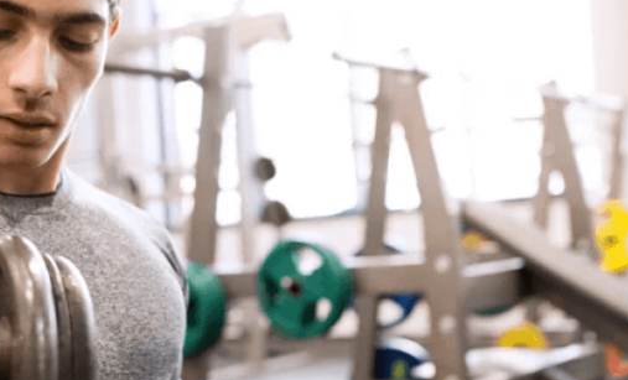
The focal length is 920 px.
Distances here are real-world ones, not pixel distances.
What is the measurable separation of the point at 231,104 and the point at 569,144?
144cm

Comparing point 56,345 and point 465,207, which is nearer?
point 56,345

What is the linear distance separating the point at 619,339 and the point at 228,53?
113 centimetres

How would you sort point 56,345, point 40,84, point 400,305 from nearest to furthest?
point 56,345 < point 40,84 < point 400,305

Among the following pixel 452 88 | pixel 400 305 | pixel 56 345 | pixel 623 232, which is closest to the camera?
pixel 56 345

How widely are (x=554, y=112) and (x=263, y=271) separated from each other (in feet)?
5.14

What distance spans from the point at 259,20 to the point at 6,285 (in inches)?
116

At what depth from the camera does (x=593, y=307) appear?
7.04 feet

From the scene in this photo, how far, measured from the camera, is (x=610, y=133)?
4.28 meters

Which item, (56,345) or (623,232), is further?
(623,232)

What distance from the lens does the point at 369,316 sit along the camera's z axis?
2398 millimetres

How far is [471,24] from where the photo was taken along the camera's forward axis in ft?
17.3

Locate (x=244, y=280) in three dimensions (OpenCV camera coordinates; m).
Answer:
(-0.16, 0.21, 2.12)

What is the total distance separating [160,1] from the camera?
6496 millimetres

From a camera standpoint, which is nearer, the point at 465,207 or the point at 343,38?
the point at 465,207

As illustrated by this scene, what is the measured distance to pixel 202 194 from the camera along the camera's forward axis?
2264 mm

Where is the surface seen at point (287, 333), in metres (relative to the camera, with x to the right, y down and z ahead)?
(-0.06, 0.32, 2.03)

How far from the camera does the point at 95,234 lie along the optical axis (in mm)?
811

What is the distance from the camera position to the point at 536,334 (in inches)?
131

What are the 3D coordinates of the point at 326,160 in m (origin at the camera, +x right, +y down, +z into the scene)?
(0.07, -0.17, 5.51)

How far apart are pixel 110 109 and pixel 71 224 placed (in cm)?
345

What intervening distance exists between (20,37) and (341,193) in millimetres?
4954

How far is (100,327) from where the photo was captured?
0.74 metres
